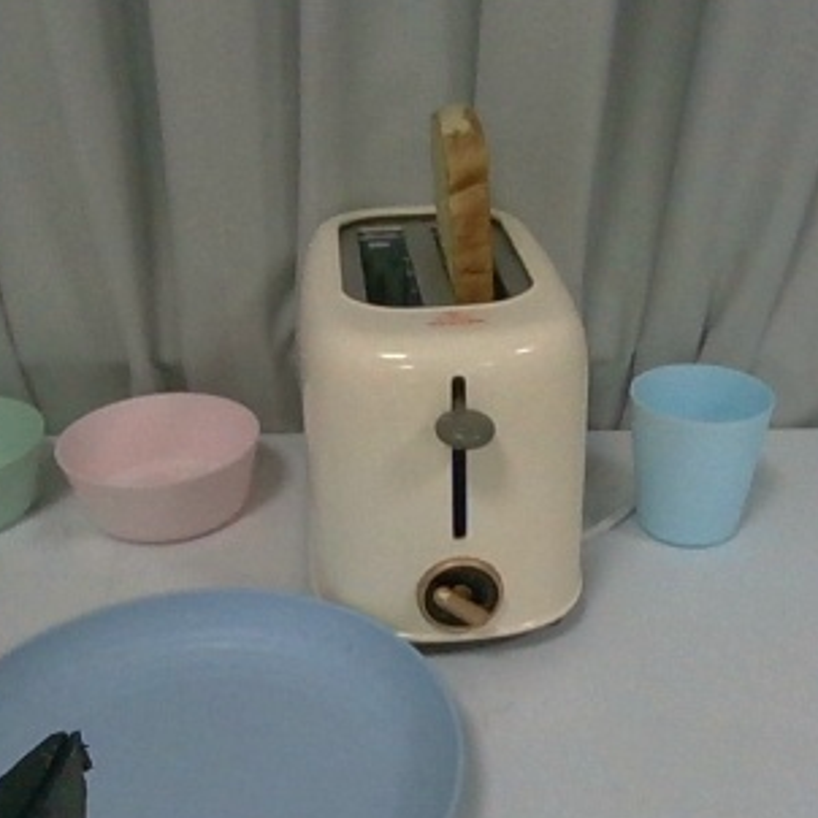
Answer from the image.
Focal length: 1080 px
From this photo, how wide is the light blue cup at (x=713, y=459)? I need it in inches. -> ~2.6 in
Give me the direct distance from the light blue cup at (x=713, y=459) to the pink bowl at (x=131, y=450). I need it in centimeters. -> ~35.0 cm
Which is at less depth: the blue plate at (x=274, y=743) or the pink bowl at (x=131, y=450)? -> the blue plate
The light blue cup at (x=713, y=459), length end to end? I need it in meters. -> ~0.104 m
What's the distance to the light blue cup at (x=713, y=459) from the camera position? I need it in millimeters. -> ~566 mm
